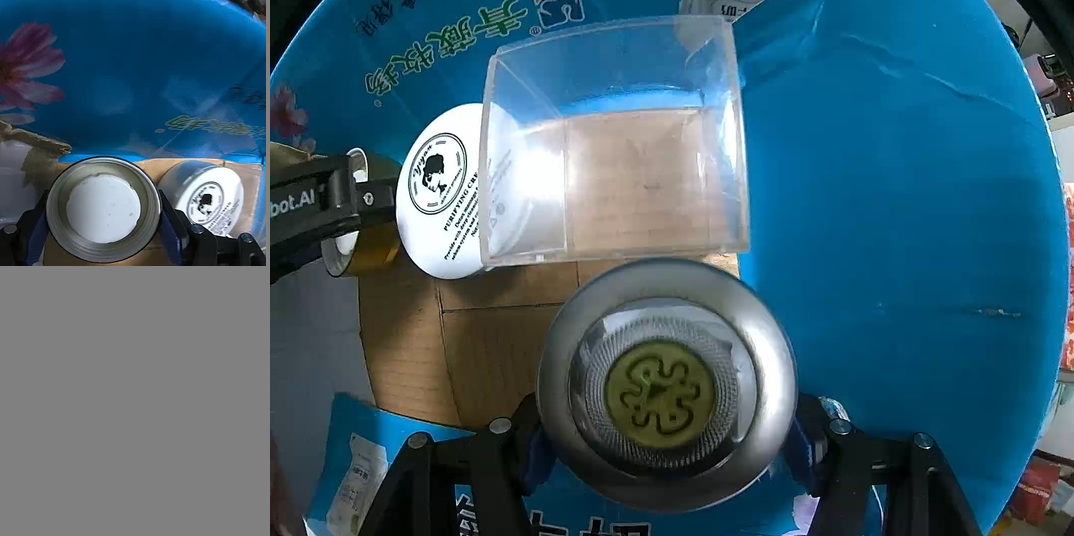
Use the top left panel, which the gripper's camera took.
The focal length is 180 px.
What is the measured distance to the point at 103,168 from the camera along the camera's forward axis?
0.102m

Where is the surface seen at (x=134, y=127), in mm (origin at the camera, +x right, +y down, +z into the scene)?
(1, -3, 96)

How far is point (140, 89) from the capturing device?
2.66 inches

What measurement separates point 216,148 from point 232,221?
0.063 m

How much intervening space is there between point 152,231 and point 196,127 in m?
0.064

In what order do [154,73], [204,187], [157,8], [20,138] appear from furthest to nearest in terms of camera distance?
1. [204,187]
2. [20,138]
3. [154,73]
4. [157,8]

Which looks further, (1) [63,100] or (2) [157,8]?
(1) [63,100]

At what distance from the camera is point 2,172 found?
86 mm

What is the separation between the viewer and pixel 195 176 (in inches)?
4.51

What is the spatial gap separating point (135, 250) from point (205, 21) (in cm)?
11.1

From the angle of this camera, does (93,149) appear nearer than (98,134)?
No

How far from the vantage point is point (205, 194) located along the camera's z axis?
11.6 centimetres

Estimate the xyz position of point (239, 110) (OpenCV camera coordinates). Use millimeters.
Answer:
(57, -12, 84)

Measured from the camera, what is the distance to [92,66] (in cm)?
5.4

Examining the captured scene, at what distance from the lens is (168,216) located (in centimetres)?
8.9

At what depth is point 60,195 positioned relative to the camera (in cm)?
9.4

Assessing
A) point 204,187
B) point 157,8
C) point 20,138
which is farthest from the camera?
point 204,187

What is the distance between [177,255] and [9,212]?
105 millimetres

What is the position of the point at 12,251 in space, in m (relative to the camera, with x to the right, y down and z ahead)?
(-0.049, 0.051, 0.052)

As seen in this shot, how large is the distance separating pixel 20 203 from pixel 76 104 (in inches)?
3.27

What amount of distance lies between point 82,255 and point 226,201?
4.33 inches

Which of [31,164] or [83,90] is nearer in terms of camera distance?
[83,90]

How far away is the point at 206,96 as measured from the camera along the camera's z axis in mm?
73
